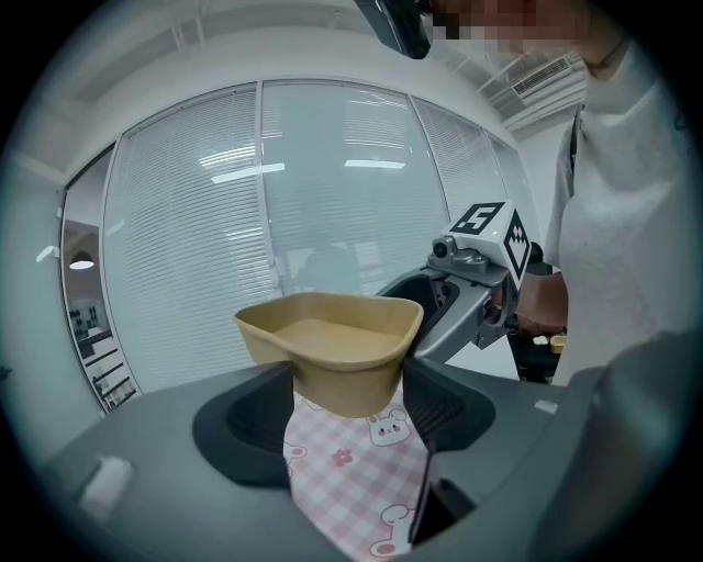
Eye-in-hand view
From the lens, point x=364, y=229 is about 80.9 centimeters away.
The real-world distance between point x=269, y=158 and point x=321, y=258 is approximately 56.5 centimeters.
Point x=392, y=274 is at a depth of 87.0 centimeters.
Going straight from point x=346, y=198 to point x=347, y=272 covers 37.4 centimeters.
